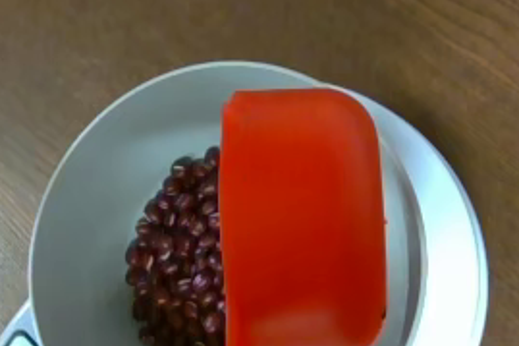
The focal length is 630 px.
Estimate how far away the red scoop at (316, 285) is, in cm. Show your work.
Physical size ≈ 2.6 cm
Edges: (225, 286), (387, 285)
Size in pixels = sqrt((387 - 225)^2 + (286 - 285)^2) = 162 px
Depth = focal length * physical size / size in pixels = 630 * 2.6 / 162 = 10.1 cm
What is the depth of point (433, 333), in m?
0.21
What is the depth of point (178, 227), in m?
0.23
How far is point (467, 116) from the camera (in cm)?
25.2
